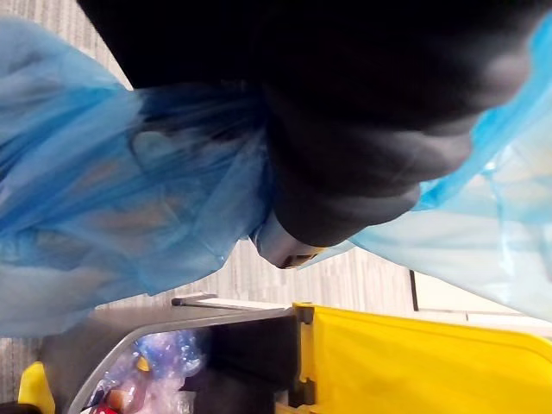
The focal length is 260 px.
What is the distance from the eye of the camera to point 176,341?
1.723 feet

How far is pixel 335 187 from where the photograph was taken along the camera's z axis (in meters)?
0.07

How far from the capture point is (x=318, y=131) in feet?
0.21

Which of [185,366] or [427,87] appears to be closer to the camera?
[427,87]

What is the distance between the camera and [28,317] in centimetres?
11.2

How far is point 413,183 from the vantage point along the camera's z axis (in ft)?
0.23

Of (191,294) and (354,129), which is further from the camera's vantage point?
(191,294)

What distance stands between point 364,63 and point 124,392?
61.2cm

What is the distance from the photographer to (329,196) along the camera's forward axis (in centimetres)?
7.6

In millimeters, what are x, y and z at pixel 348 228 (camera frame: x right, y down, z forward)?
(22, 4, 88)

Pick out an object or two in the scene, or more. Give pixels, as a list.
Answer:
- bag (103, 199)

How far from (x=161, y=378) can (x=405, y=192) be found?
0.60m

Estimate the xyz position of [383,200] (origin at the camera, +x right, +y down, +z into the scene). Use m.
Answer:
(0.029, -0.004, 0.075)

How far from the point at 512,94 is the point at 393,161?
0.082 ft

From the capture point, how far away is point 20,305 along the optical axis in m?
0.10

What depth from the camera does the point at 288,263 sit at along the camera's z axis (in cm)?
13.0

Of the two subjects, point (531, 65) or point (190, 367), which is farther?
point (190, 367)

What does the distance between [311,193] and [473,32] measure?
4.8 cm
